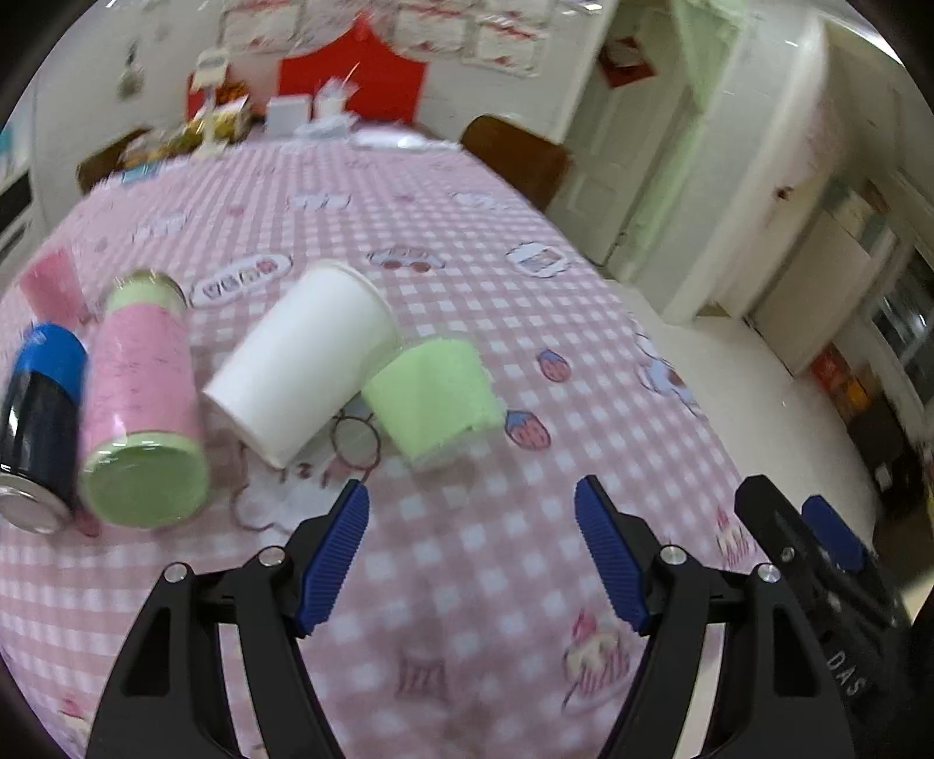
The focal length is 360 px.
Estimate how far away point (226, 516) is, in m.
0.14
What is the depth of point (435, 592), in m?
0.14
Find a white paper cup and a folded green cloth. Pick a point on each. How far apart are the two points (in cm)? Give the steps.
White paper cup: pixel (304, 362), depth: about 14.2 cm
Folded green cloth: pixel (435, 397), depth: about 15.0 cm
Difference in the image plane: about 5.8 cm
Depth difference = 15.0 - 14.2 = 0.8 cm
Total distance = sqrt(difference in the image plane^2 + depth difference^2) = sqrt(5.8^2 + 0.8^2) = 5.9 cm
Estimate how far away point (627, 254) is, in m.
1.97
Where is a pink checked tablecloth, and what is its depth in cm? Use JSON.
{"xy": [467, 281], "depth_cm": 30.5}
